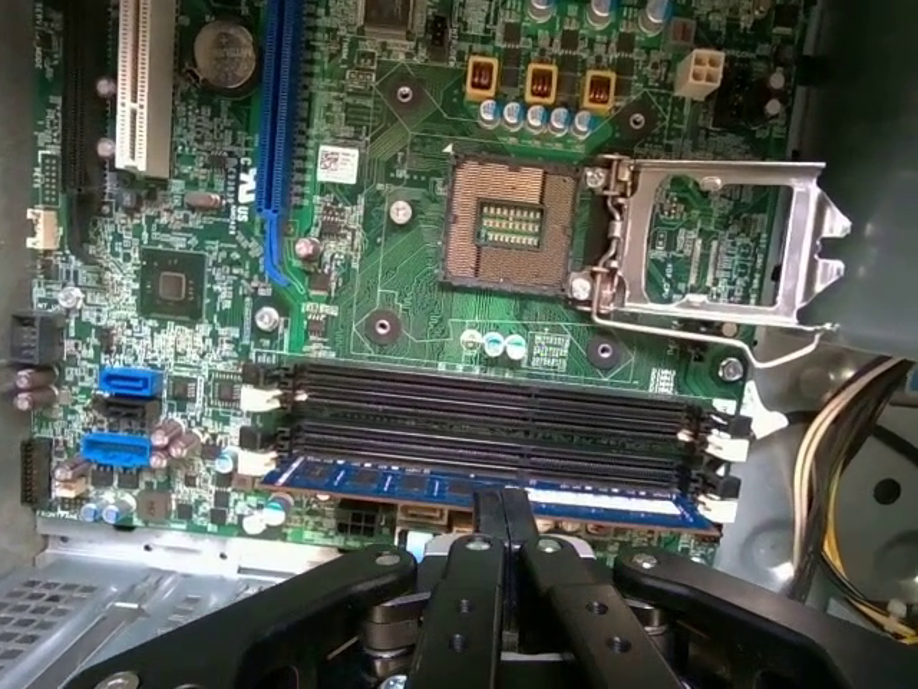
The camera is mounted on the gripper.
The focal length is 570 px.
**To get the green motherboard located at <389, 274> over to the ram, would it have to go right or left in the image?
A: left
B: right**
B

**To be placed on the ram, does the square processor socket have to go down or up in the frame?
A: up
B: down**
B

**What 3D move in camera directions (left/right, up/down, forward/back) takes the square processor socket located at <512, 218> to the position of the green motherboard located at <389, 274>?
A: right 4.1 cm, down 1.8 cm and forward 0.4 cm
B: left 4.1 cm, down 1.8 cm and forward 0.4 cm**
B

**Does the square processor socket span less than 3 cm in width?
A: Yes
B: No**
B

